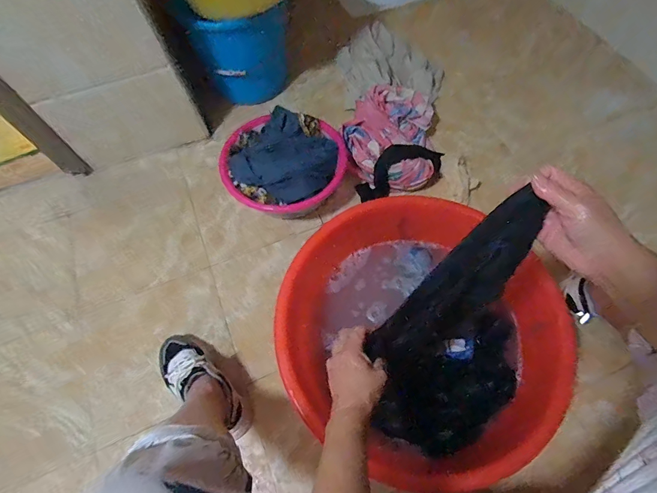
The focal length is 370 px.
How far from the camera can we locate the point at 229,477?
389 mm

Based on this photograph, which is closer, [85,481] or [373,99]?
[85,481]

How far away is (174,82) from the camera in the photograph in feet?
3.094

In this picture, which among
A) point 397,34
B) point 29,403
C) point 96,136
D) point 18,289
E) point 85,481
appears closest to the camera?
point 85,481

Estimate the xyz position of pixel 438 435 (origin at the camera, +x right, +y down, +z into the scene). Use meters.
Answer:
(0.207, 0.351, 0.672)

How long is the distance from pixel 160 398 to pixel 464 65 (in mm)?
1273

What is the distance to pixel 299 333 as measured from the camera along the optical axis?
2.281 ft

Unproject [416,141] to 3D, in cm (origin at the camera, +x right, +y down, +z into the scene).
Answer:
(25.4, -29.9, 102.8)

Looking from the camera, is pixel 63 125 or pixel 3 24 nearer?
pixel 3 24

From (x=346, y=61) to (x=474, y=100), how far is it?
1.420 feet

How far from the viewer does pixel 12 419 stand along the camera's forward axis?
0.760 m

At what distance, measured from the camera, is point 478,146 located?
1.068m

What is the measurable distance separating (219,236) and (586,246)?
0.788 m

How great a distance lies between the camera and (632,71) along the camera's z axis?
1.115 meters

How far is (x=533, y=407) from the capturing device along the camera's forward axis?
2.126 ft

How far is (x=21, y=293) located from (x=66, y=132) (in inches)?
15.50

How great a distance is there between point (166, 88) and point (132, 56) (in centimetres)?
9.6

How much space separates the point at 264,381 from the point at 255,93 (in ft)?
2.779

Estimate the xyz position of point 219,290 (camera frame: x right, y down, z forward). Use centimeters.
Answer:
(-24.8, 10.1, 86.8)

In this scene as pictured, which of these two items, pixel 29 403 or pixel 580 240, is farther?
pixel 29 403

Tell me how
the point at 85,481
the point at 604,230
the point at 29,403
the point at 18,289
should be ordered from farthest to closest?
the point at 18,289 → the point at 29,403 → the point at 85,481 → the point at 604,230

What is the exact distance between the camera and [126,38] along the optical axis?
0.844 m

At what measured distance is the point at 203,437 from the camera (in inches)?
16.77
